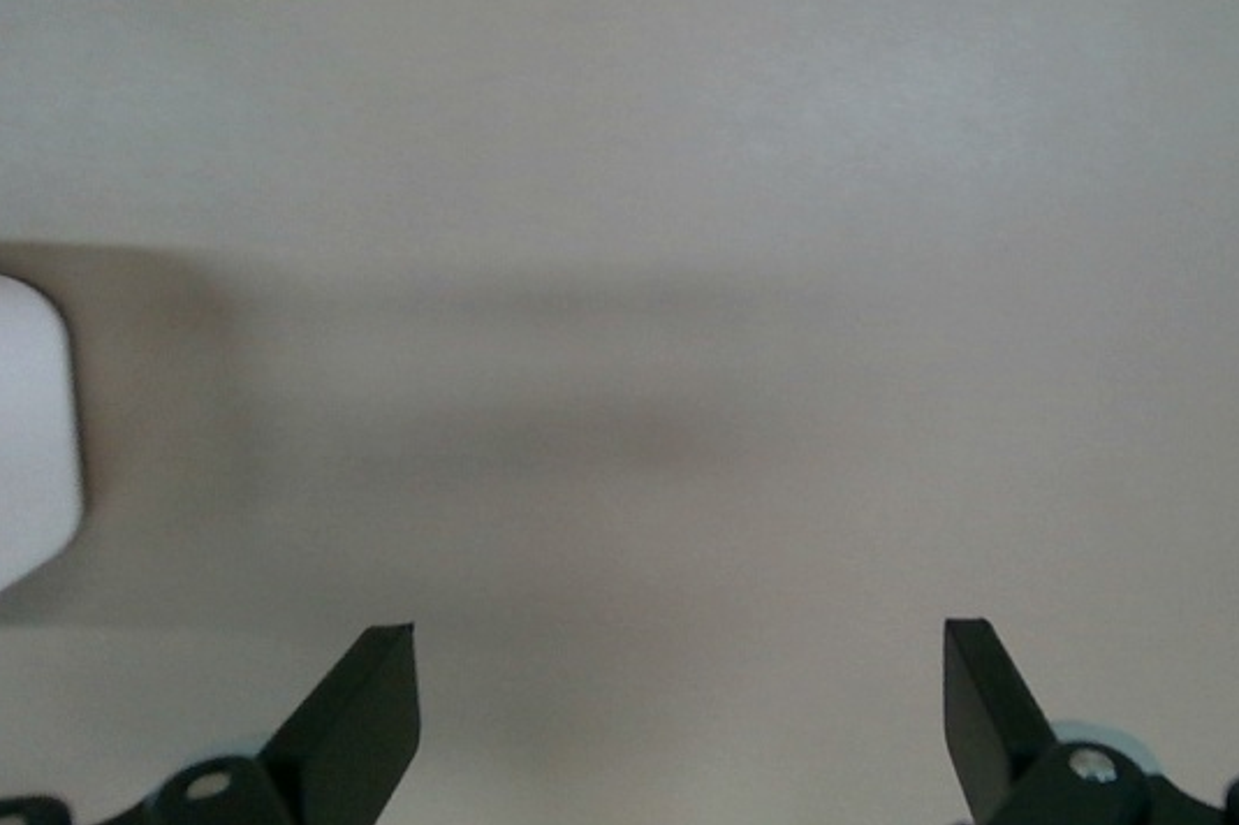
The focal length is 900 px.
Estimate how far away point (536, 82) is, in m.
0.55
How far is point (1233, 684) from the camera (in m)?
0.60
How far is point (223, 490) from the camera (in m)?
0.60
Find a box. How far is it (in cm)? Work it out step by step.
Location: (28, 439)
Edges: (39, 293), (39, 568)
Size in the image = 568 − 293 = 275 px
Actual size ≈ 17.1 cm
Distance = focal length × actual size / size in the image = 900 × 17.1 / 275 = 56.0 cm
